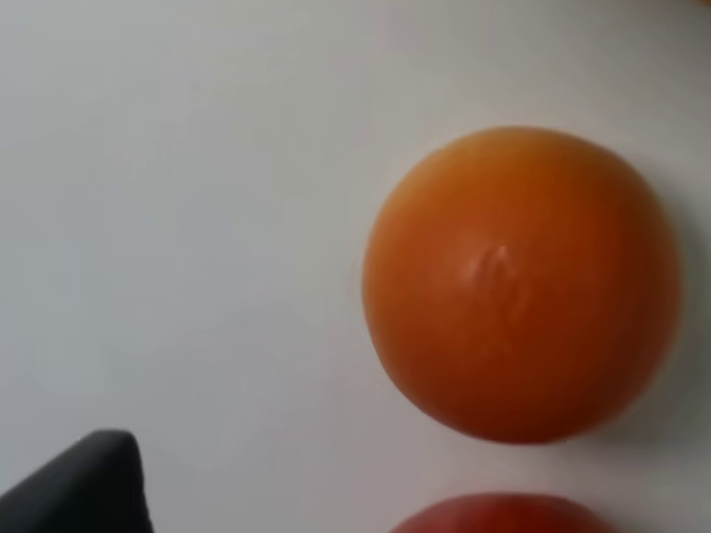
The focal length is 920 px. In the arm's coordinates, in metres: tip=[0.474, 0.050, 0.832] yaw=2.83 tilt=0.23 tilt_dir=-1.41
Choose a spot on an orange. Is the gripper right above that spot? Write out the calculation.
Orange: pixel (521, 281)
Going straight down, the gripper lands at: (506, 330)
Gap right in the picture ≈ 0.002 m
Gap up in the picture ≈ 0.009 m
Picture right, in the arm's axes = (cos(yaw), sin(yaw)) = (cos(2.83), sin(2.83)) = (-0.952, 0.307)
Picture up, in the arm's axes = (-sin(yaw), cos(yaw)) = (-0.307, -0.952)
Move = gap right * picture right + gap up * picture up = 0.002 * (-0.952, 0.307) + 0.009 * (-0.307, -0.952) = (-0.005, -0.008) m
Target = tip + move = (0.474, 0.050) + (-0.005, -0.008) = (0.469, 0.042) m
Length of the move = sqrt((-0.005)^2 + (-0.008)^2) = 0.009 m
Lined up (within 0.02 m)? 0.009 < 0.02, so yes
